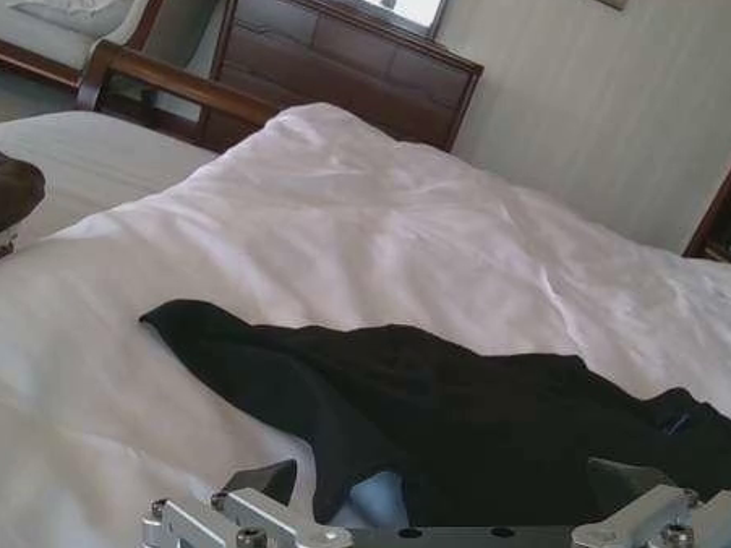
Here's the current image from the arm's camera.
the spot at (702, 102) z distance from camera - 3.307 m
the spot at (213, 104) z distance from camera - 1.549 m
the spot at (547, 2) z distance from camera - 3.191 m
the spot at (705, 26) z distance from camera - 3.192 m
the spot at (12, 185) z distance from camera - 0.407 m
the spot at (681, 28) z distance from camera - 3.200 m
